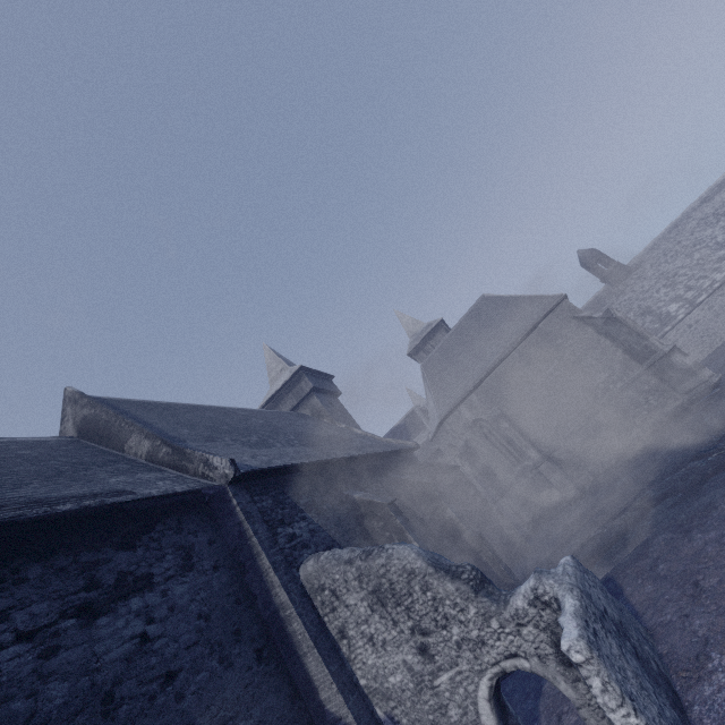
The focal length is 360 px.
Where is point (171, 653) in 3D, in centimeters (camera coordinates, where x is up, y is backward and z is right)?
(-442, -552, -290)

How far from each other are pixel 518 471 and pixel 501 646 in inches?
653

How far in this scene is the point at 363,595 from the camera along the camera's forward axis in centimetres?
680

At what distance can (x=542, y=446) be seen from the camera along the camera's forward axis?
65.5ft

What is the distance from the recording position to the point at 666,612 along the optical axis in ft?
21.0

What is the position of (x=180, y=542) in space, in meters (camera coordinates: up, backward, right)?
(-3.46, -6.99, -3.51)

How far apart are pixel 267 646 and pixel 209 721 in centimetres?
158

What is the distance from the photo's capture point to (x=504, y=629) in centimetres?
563

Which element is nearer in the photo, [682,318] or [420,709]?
[420,709]

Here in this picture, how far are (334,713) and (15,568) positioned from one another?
5481mm

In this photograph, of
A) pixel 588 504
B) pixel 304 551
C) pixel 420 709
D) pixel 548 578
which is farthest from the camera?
pixel 588 504

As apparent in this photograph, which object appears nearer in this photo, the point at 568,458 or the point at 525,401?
the point at 568,458

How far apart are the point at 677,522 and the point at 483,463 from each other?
12.7m

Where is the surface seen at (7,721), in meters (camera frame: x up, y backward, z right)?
(-3.91, -3.95, -3.87)

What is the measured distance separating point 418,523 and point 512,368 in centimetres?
1140

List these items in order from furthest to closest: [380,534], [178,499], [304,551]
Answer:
1. [380,534]
2. [304,551]
3. [178,499]

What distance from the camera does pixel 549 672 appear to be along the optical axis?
526 centimetres

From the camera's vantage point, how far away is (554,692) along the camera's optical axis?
685 centimetres

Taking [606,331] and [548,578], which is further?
[606,331]

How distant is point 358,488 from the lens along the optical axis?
1232 cm

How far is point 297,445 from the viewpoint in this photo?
13.5m

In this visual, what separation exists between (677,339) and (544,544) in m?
20.4

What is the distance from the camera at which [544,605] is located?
5.46 meters
